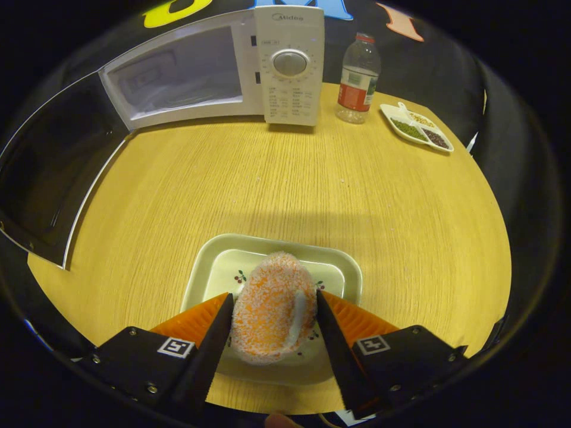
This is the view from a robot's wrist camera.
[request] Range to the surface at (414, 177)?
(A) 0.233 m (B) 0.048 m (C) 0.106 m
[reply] (A)
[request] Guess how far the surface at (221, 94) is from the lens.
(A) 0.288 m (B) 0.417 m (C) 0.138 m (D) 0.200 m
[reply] (A)
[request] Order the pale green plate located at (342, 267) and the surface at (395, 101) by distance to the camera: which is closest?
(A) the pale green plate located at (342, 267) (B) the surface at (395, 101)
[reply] (A)
